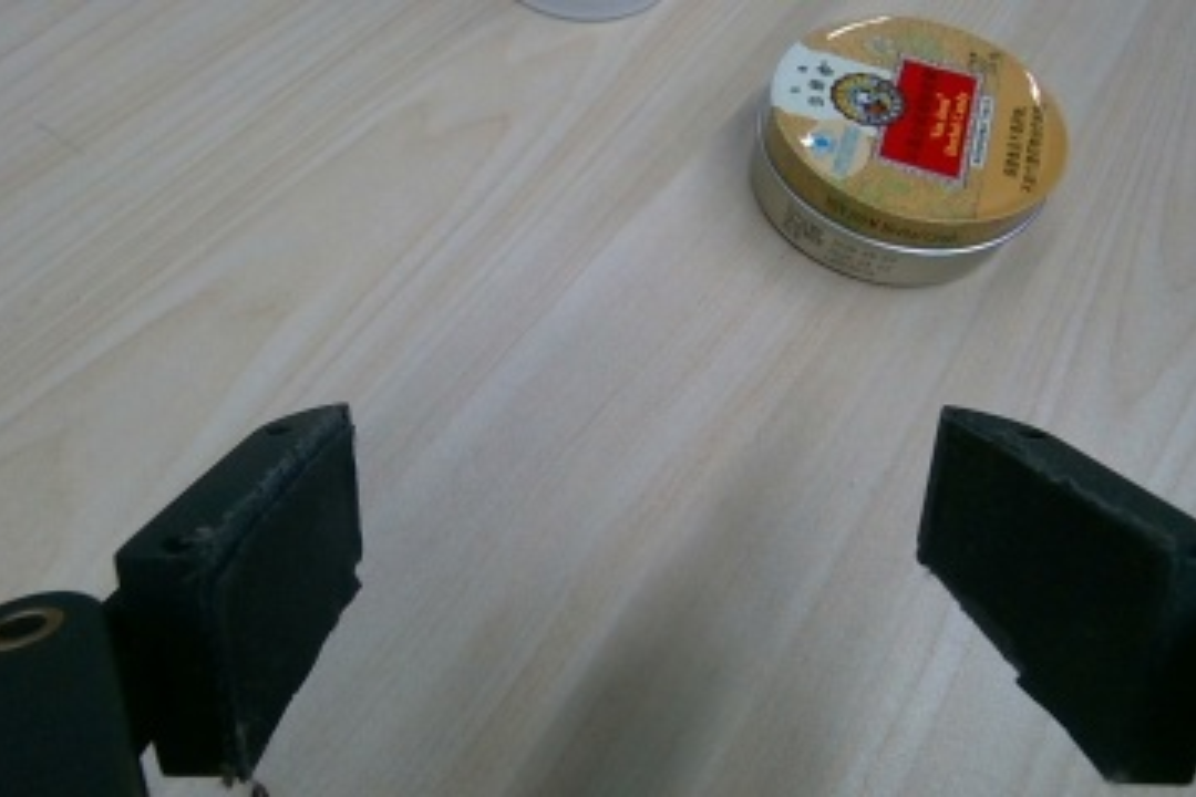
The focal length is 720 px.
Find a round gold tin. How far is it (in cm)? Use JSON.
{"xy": [911, 131], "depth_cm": 16.7}
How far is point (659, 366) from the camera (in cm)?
16.6
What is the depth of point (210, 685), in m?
0.06
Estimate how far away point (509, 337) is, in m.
0.17
